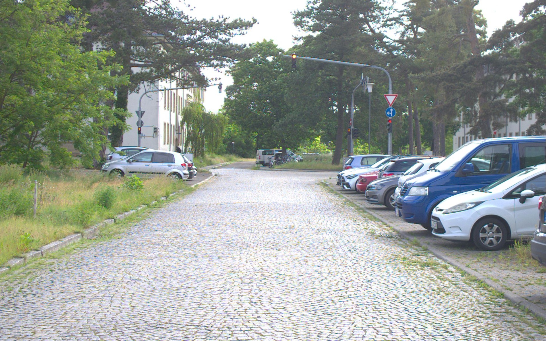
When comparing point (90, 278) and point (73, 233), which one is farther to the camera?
point (73, 233)

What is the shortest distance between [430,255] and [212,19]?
51.6 m

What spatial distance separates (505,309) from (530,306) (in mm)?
294

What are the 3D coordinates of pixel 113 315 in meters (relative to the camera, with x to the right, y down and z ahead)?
(-1.50, 1.40, 9.25)

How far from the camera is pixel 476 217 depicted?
53.8ft

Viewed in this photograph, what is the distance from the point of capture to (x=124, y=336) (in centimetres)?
822

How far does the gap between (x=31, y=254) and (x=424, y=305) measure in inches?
246

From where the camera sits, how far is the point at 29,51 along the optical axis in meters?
39.0

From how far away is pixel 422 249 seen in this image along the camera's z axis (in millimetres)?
17489

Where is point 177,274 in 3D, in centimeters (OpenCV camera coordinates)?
(-119, 136, 1234)

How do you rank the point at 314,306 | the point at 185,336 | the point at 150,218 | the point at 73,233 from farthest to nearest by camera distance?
1. the point at 150,218
2. the point at 73,233
3. the point at 314,306
4. the point at 185,336

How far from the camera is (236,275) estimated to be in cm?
1236

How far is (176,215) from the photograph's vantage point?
24.2 m

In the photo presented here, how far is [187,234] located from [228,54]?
141 feet

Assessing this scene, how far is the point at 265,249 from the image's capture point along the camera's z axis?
51.5 feet

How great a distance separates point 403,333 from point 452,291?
3.45 metres

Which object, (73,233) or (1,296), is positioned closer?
(1,296)

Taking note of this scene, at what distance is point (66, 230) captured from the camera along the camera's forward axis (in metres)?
17.1

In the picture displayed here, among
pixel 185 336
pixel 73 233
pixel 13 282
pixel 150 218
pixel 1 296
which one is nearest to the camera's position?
pixel 185 336

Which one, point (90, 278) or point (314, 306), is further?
point (90, 278)

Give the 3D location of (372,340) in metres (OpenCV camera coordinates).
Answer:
(0.84, 1.43, 8.10)

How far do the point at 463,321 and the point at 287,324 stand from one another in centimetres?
188

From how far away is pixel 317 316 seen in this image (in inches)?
366
